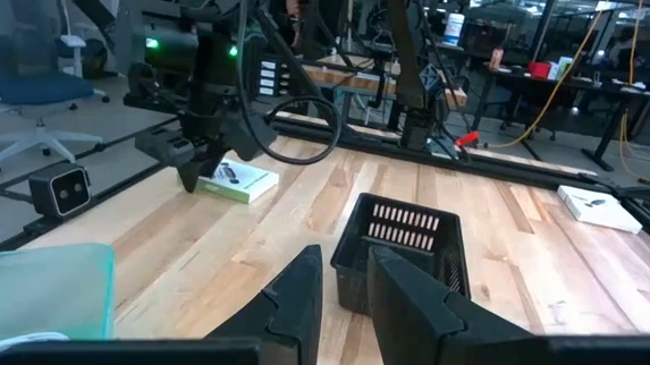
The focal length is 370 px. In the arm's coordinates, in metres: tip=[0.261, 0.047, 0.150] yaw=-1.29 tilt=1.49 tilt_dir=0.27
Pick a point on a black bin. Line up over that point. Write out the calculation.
Black bin: at (401, 226)
Spot straight below the gripper: below the image
Gap right in the image ≈ 0.098 m
Gap up in the image ≈ 0.281 m
Image right, in the arm's axes = (cos(yaw), sin(yaw)) = (cos(-1.29), sin(-1.29)) = (0.277, -0.961)
Image up, in the arm's axes = (-sin(yaw), cos(yaw)) = (0.961, 0.277)
Move = gap right × image right + gap up × image up = 0.098 × (0.277, -0.961) + 0.281 × (0.961, 0.277) = (0.297, -0.016) m
Target = tip + move = (0.261, 0.047) + (0.297, -0.016) = (0.558, 0.031) m
Distance to move = √(0.297² + (-0.016)²) = 0.297 m
Lined up already (within 0.02 m)? 0.297 ≥ 0.02, so no
